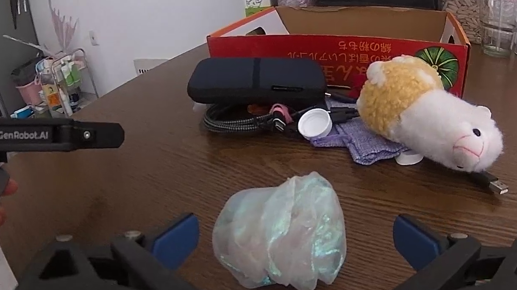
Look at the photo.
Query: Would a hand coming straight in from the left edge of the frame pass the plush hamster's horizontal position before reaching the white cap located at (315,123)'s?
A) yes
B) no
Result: B
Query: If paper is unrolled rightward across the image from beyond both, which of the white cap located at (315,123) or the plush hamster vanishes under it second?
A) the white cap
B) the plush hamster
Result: B
